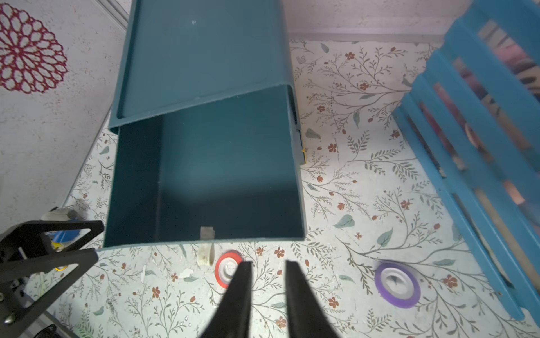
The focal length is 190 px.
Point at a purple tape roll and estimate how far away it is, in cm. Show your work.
Location: (404, 298)
Edges: (386, 300), (407, 270)
Apparent span = sqrt((407 - 386)^2 + (300 - 270)^2) = 37 px
Real span: about 5.1 cm
Distance from the camera = focal length * real span / apparent span = 190 * 5.1 / 37 = 26.2 cm
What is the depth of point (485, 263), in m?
0.250
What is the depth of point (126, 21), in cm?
59.8
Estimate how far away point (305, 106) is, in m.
0.393
